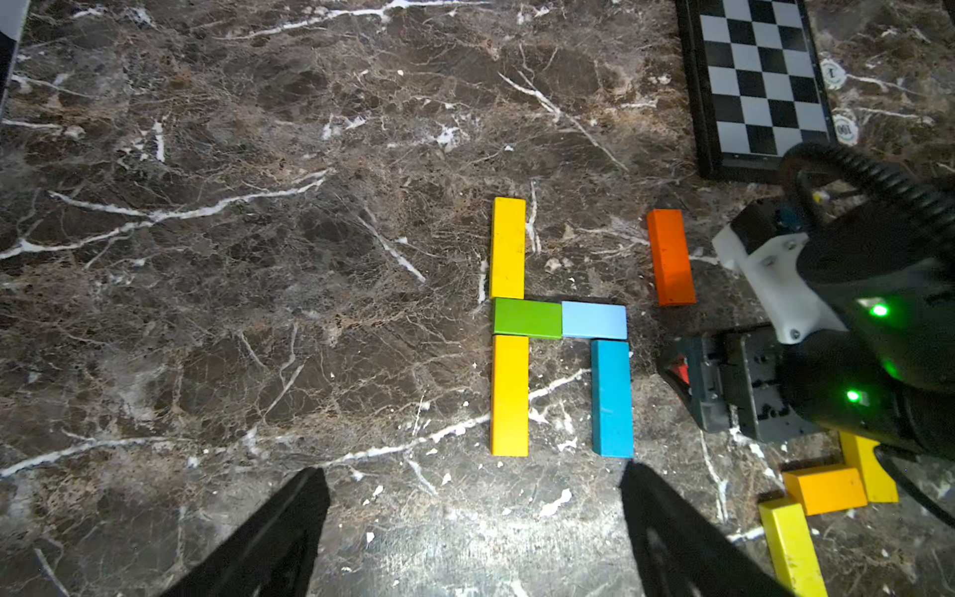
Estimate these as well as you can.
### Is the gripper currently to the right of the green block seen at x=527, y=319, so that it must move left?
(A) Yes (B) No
B

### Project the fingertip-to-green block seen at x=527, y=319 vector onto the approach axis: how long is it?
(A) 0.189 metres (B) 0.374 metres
A

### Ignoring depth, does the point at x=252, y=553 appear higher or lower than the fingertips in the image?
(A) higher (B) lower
B

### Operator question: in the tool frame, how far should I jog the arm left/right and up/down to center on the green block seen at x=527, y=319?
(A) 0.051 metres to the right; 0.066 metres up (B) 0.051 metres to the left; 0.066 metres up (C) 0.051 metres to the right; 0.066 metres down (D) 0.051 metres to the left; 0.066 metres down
C

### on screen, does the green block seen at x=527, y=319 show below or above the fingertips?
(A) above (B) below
A

